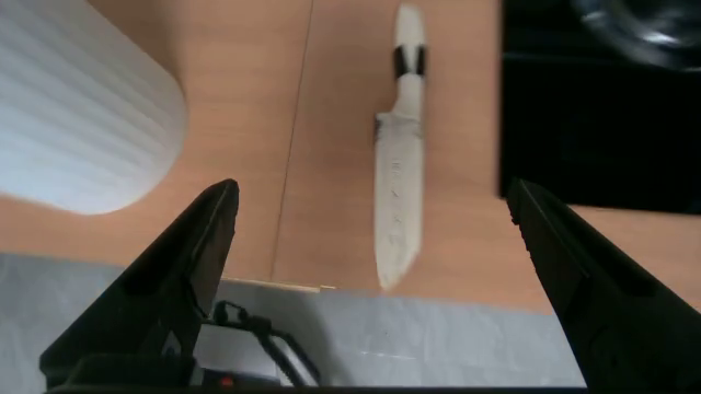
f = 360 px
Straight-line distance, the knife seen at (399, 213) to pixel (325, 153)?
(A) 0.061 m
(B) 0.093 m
(B)
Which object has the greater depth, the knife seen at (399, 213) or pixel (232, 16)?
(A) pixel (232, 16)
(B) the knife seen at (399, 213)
(A)
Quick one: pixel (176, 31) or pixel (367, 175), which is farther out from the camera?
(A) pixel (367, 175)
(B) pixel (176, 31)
(B)
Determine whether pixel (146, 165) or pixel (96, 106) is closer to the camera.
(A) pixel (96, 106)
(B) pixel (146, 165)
(A)
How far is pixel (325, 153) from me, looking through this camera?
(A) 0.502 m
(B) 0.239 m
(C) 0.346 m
(C)
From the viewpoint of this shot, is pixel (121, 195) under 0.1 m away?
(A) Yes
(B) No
(B)
